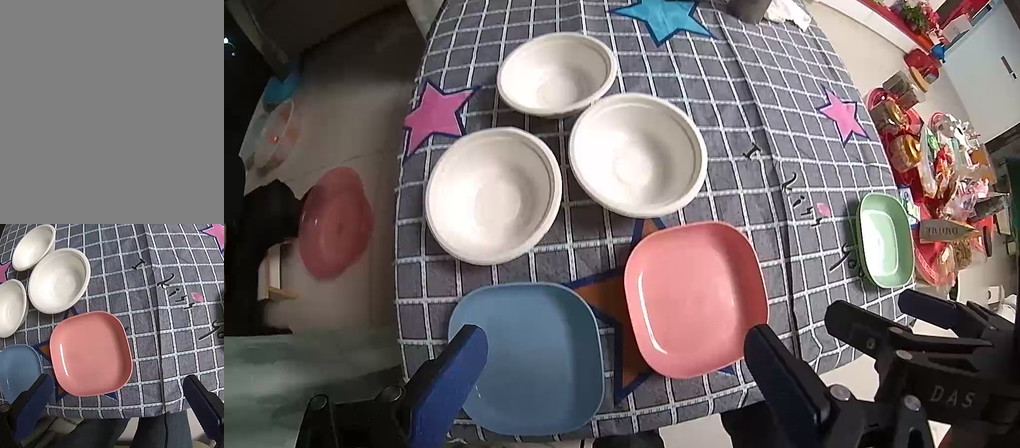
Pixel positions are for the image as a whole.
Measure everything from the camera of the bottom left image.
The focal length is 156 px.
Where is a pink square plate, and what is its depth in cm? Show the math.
Pixel: (90, 353)
Edge pixels: (82, 313), (98, 395)
Span in the image = √((98 - 82)² + (395 - 313)²) = 84 px
Actual span ≈ 15.1 cm
Depth = focal length × actual span / span in the image = 156 × 15.1 / 84 = 28.0 cm
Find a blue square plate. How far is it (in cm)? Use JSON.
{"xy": [19, 371], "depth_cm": 29.1}
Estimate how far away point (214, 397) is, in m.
0.07
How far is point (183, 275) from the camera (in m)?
0.27
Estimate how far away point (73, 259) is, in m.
0.29
